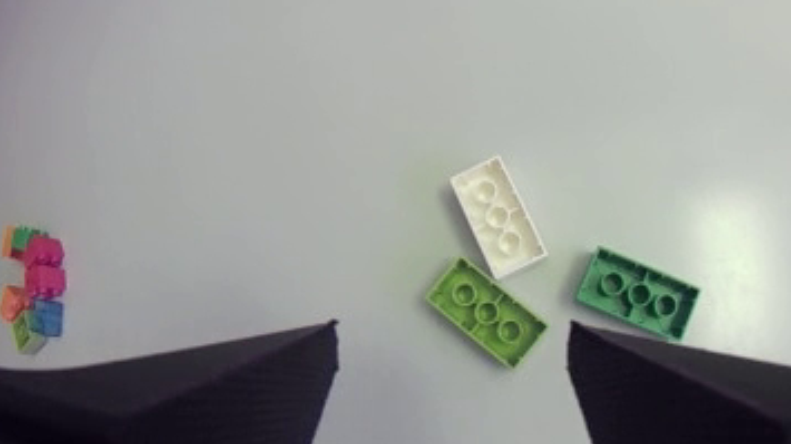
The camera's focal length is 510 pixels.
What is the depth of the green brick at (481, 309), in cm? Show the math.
Physical span ≈ 6.2 cm
Endpoints: (442, 278), (529, 347)
Span in the image = √((529 - 442)² + (347 - 278)²) = 111 px
Distance from the camera = focal length · physical span / span in the image = 510 · 6.2 / 111 = 28.5 cm
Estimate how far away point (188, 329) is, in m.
0.321
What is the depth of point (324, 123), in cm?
33.8
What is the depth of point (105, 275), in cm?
34.6
